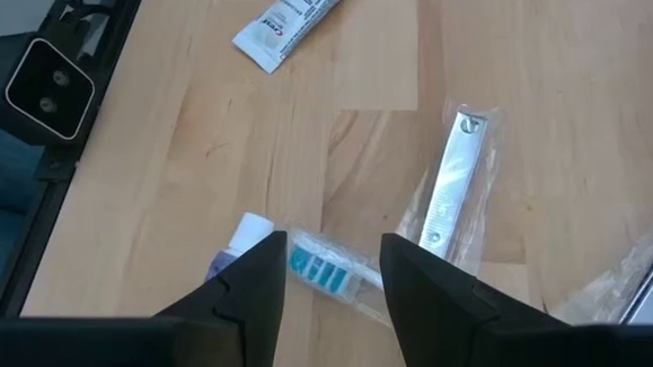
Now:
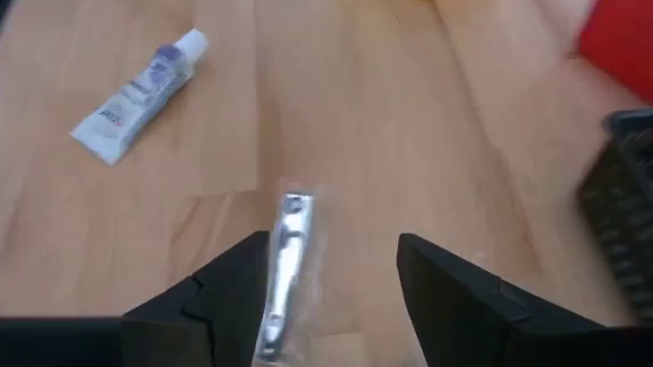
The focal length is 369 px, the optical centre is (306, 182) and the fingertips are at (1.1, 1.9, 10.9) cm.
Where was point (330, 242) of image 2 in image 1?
[501, 167]
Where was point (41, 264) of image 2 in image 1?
[205, 162]
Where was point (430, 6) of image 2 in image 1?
out of view
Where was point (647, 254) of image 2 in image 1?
out of view
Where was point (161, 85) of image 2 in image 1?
out of view
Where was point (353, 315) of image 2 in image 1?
[519, 245]
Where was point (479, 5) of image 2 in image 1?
out of view
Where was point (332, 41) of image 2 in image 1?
out of view
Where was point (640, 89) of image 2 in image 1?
out of view
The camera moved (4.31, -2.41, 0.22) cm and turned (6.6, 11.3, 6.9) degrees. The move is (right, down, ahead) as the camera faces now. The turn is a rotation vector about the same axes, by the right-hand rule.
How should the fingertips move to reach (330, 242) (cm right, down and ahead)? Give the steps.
Same point in image 1: (501, 167)
Lens distortion: small
Without the rotation = (501, 167) rotated by (-6.6, -11.3, -6.9) degrees = (415, 192)
Shift in x = 415 - 330 = 85 px
Pixels from centre = 415 - 306 = 109 px
Depth = (focal length * move right - pixels from centre * move ahead) / shift = (369 * 4.31 - 109 * 0.22) / 85 = (1590.39 - 23.98) / 85 = 1566.41 / 85 = 18.4 cm
Right of the camera = (x - centre x) * depth / focal length = (330 - 306) * 18.4 / 369 = 1.2 cm
Down from the camera = (y - centre y) * depth / focal length = (242 - 182) * 18.4 / 369 = 3.0 cm
Offset = (right, down, depth) - fingertips = (1.2, 3.0, 18.4) - (1.1, 1.9, 10.9) = (0.1, 1.1, 7.5) cm
Between the fingers? no
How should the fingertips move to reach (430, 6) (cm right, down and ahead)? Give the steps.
Same point in image 1: out of view, so can't triangulate
Depth ~ 27.4 cm
Right of the camera ~ 9.3 cm
Down from the camera ~ -13.2 cm
Offset = (right, down, depth) - fingertips = (9.3, -13.2, 27.4) - (1.1, 1.9, 10.9) = (8.2, -15.1, 16.5) cm
Between the fingers? no
